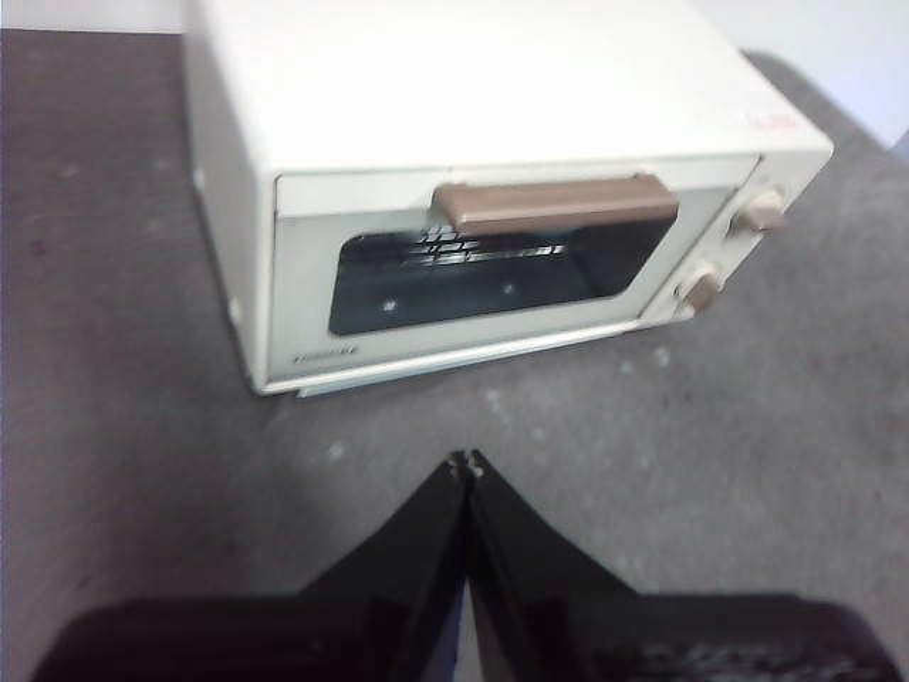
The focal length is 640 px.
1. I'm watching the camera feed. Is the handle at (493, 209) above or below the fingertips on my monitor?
above
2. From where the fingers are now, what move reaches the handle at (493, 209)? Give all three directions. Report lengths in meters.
0.013 meters to the right / 0.023 meters up / 0.202 meters forward
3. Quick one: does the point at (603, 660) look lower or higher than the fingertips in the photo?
lower
